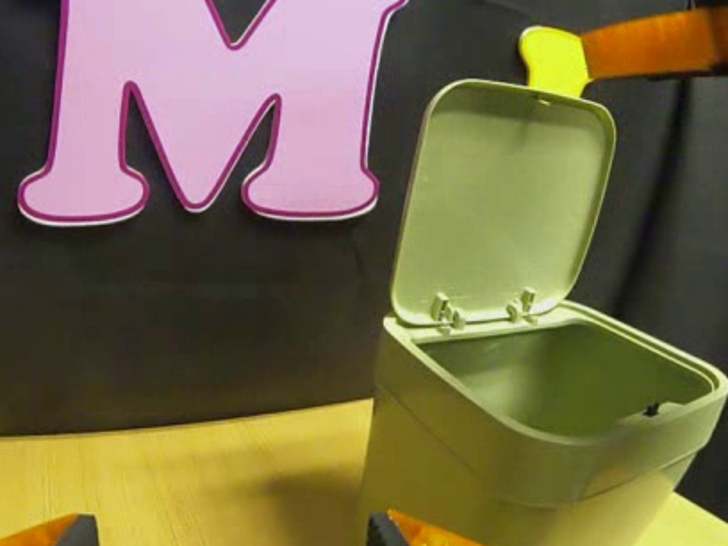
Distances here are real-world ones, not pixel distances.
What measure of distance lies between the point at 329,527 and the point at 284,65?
0.501m

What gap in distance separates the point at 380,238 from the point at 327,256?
0.064 m

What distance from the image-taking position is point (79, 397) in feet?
1.776

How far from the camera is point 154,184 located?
0.469 metres

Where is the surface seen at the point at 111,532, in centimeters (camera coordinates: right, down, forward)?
(-22.3, 28.3, 44.9)

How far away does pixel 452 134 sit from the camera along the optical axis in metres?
0.375

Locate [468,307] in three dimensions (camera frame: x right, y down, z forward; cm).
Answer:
(8.5, 3.1, 45.6)

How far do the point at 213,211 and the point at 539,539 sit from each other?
1.332 feet

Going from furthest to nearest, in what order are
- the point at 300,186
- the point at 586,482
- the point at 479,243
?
the point at 300,186 → the point at 479,243 → the point at 586,482

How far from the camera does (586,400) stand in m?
0.480

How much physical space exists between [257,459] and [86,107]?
45.2 cm

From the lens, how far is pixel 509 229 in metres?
0.437

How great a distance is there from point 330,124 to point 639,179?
2.047 feet

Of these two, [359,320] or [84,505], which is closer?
[84,505]

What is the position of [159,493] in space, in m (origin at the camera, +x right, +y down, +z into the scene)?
(-0.198, 0.260, 0.519)

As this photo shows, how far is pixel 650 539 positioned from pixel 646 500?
0.961ft

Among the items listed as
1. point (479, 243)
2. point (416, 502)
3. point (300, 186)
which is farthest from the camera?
point (300, 186)

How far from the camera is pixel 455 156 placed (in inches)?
15.11

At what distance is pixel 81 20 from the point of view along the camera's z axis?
37.5 cm

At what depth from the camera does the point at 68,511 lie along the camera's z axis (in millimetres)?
461

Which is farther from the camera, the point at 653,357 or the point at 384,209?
the point at 384,209

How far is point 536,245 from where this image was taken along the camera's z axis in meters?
0.458

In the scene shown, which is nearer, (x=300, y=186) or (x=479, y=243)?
(x=479, y=243)
